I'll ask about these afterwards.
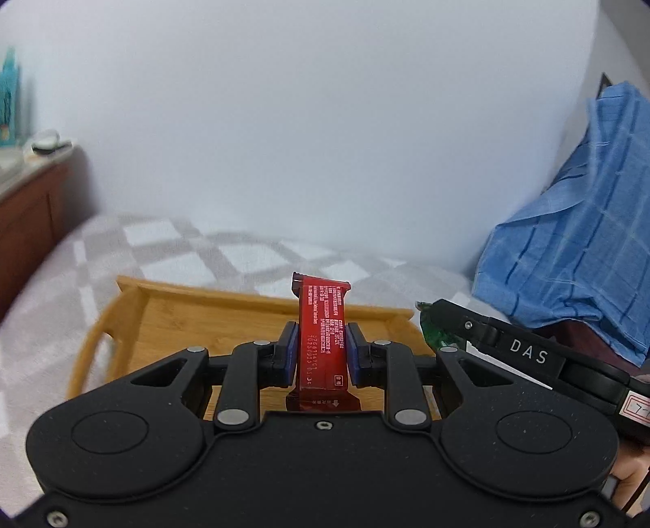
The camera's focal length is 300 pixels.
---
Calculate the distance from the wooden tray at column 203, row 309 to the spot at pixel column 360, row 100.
40 cm
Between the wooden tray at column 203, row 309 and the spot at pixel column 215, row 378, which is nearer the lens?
the spot at pixel column 215, row 378
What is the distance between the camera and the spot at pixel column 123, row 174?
46 cm
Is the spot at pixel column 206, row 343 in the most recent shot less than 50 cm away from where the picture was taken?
yes
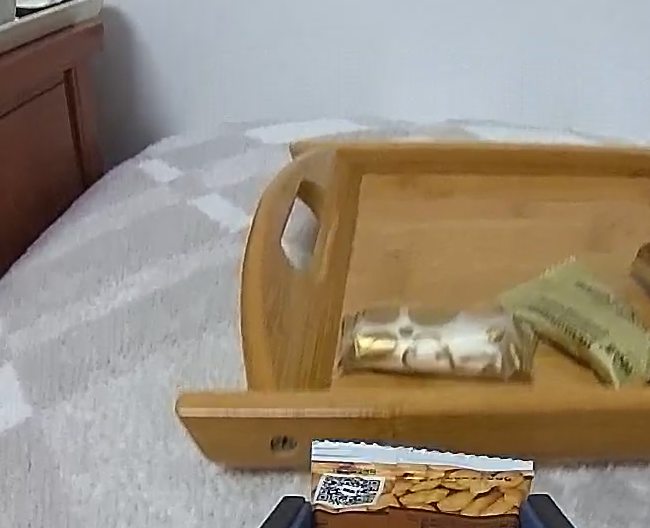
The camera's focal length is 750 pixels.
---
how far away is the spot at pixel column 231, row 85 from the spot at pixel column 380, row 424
53 cm
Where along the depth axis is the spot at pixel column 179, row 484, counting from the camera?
23 cm
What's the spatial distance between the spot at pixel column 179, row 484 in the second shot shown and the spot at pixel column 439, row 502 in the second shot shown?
11 cm
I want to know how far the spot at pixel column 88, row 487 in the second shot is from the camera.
24 cm
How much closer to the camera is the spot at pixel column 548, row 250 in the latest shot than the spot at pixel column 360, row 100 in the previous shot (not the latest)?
13 cm
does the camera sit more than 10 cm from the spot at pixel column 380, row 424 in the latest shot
yes
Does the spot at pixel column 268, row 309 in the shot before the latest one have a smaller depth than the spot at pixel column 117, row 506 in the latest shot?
no
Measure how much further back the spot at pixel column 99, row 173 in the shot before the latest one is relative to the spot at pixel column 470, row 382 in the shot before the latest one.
37 cm
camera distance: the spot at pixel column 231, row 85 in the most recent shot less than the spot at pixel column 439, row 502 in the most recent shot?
no
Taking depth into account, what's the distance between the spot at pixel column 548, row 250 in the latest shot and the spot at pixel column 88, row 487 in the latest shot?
22 cm
